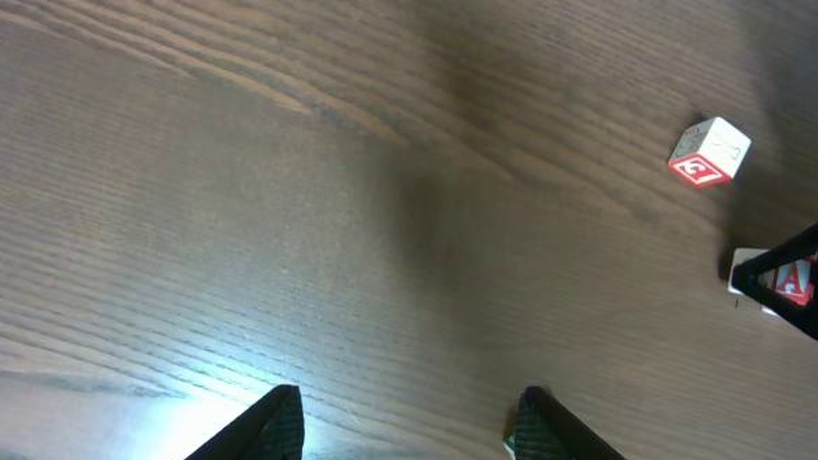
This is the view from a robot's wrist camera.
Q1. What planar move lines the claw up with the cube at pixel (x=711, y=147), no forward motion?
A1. 196 millimetres to the right, then 6 millimetres up

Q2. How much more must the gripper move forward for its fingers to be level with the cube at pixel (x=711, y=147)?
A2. ~215 millimetres

